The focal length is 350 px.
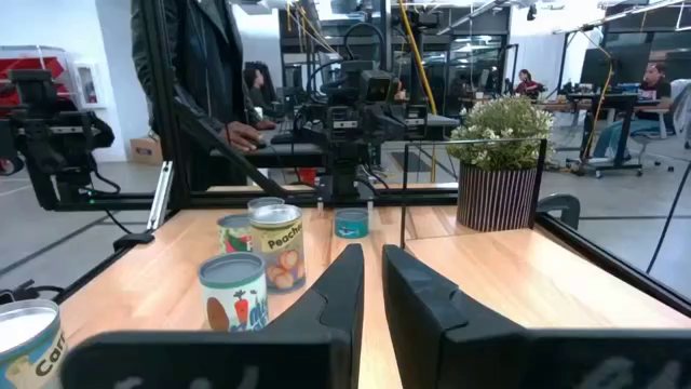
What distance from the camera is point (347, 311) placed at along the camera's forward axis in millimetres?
65

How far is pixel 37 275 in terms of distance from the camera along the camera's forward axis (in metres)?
0.535

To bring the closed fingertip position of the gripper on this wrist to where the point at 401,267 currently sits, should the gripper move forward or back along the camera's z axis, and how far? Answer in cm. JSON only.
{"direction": "back", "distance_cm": 2.0}

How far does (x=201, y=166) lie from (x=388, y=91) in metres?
0.473

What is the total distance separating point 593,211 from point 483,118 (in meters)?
2.430

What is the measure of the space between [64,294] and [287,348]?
55.9cm

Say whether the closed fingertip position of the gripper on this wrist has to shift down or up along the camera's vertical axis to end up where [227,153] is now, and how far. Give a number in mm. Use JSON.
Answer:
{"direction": "up", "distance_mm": 110}

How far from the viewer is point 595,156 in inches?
134.68

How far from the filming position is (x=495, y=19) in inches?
139.79

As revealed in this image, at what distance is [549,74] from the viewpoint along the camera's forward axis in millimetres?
3549

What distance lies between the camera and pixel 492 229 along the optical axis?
612 millimetres

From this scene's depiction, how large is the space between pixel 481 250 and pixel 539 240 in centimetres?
9.6

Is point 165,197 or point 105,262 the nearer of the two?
point 105,262

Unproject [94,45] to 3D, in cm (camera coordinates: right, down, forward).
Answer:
(-228.8, -139.3, 319.1)

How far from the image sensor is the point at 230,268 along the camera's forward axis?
14.01 inches

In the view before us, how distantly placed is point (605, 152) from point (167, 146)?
3.967 meters

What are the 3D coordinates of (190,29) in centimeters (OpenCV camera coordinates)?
(-35.6, -39.0, 80.9)

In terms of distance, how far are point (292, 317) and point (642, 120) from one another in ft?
14.386

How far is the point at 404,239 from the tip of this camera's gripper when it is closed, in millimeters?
485

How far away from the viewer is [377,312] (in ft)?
1.340

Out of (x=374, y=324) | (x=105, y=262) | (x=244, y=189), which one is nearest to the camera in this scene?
(x=374, y=324)

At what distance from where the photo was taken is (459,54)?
11.874 feet

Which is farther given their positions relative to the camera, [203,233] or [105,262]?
[203,233]

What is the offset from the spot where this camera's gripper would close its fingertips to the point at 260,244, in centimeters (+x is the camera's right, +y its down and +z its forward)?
(-11.2, 3.9, 32.1)

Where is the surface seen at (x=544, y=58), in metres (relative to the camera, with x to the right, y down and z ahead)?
(2.038, -1.408, 3.532)

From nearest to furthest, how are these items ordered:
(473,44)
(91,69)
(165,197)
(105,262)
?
(105,262) → (165,197) → (91,69) → (473,44)

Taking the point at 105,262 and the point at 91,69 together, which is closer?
the point at 105,262
